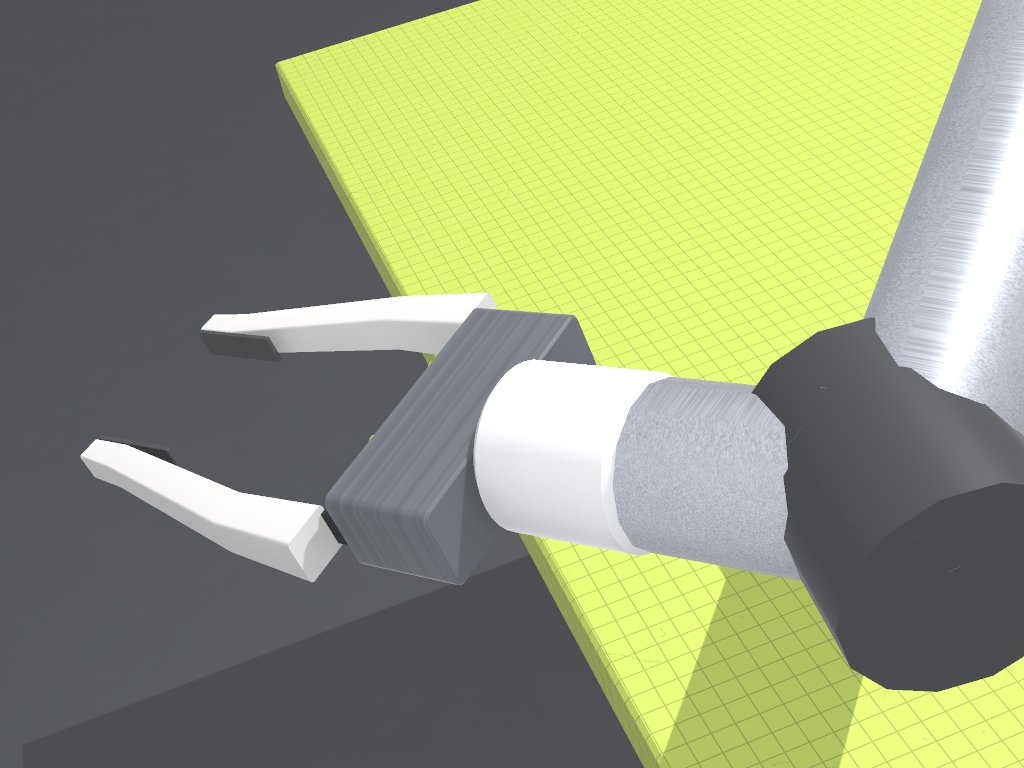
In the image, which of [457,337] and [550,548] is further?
[550,548]

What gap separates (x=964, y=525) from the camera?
314mm

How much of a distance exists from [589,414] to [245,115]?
7.478ft

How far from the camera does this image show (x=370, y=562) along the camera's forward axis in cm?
42.6

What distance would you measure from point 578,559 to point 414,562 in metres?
0.172

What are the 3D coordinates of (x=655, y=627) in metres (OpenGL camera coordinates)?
(0.054, -0.092, -0.536)

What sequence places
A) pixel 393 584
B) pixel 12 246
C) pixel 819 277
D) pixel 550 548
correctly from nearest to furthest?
pixel 550 548
pixel 819 277
pixel 393 584
pixel 12 246

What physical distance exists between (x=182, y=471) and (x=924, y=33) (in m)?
0.610

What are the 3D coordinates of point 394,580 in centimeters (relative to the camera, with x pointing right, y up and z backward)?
(-12.6, -21.0, -152.6)

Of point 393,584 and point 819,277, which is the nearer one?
point 819,277

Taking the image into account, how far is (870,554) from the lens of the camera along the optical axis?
1.027ft

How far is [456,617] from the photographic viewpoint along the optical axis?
1466 mm

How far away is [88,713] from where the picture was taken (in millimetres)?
1451

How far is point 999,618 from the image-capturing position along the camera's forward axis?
334 millimetres

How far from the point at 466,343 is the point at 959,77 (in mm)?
165

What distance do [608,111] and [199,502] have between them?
50.3cm

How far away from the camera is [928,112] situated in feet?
2.655

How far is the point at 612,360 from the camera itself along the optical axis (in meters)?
0.675

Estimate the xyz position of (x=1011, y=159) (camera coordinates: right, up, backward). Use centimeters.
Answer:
(12.8, 5.8, -36.7)

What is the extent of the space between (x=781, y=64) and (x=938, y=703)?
509 millimetres

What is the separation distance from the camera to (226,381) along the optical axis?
1887mm

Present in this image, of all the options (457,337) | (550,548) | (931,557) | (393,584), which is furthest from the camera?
(393,584)

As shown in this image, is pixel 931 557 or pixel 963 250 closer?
pixel 931 557
